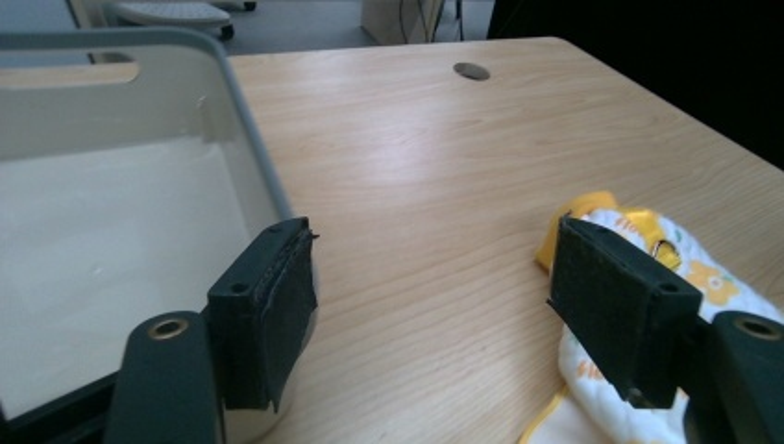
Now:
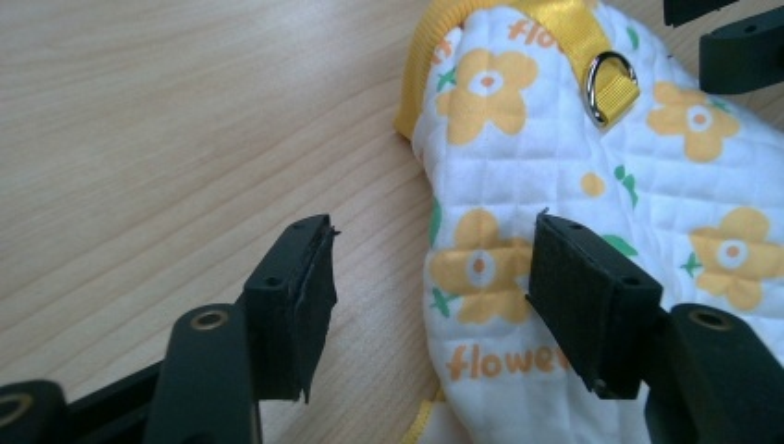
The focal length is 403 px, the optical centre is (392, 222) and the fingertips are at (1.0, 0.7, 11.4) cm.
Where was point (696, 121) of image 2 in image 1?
[713, 283]
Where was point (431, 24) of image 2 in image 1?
[573, 210]
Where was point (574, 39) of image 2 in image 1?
[647, 231]
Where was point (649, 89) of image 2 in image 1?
[687, 262]
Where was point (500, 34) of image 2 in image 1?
[608, 222]
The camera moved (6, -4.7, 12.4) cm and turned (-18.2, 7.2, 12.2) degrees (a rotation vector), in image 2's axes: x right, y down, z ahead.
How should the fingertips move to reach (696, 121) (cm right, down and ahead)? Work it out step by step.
Same point in image 1: (713, 283)
Lens distortion: too large to triangulate
Depth by eye ≈ 12.8 cm
Right of the camera ≈ 9.8 cm
Down from the camera ≈ -3.3 cm
From the fingertips = (right, down, depth) − fingertips = (9.8, -3.3, 12.8) − (1.0, 0.7, 11.4) = (8.8, -4.0, 1.4) cm
Is that point where the fingertips would close? no
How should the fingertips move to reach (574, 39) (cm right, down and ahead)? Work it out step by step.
Same point in image 1: (647, 231)
Lens distortion: small
Without the rotation = (647, 231) rotated by (18.2, -7.2, -12.2) degrees = (577, 54)
Disparity in y = 54 − 39 = 15 px
Pixels from centre = 54 − 222 = -168 px
Depth = (focal length × move down − pixels from centre × move ahead) / disparity = (403 × (-4.7) − (-168) × 12.4) / 15 = (-1894.1 − (-2083.2)) / 15 = 189.1 / 15 = 12.6 cm
Right of the camera = (x − centre x) × depth / focal length = (574 − 392) × 12.6 / 403 = 5.7 cm
Down from the camera = (y − centre y) × depth / focal length = (39 − 222) × 12.6 / 403 = -5.7 cm
From the fingertips = (right, down, depth) − fingertips = (5.7, -5.7, 12.6) − (1.0, 0.7, 11.4) = (4.7, -6.4, 1.2) cm
Is that point where the fingertips would close? no
